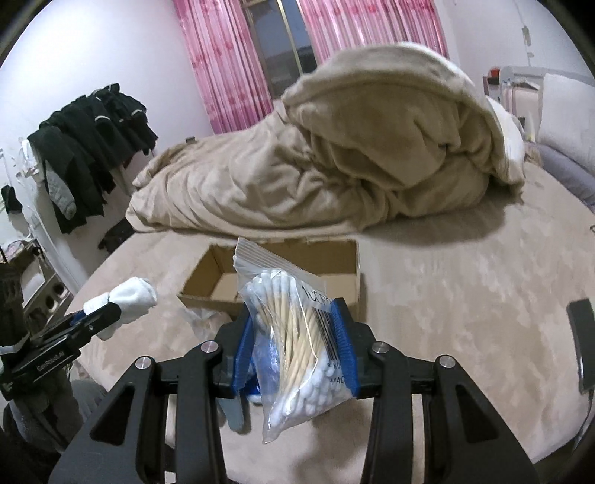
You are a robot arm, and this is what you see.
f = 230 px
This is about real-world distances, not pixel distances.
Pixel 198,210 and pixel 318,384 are 57.3 centimetres apart.
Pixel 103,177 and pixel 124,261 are 124.9 centimetres apart.
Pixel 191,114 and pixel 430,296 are 310.8 centimetres apart.
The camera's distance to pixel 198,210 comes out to 57.3 centimetres.
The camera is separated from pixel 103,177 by 125.5 centimetres.
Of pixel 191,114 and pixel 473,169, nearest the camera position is pixel 473,169.
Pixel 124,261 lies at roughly 60.3 centimetres from the camera.
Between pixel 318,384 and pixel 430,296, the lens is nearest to pixel 318,384.
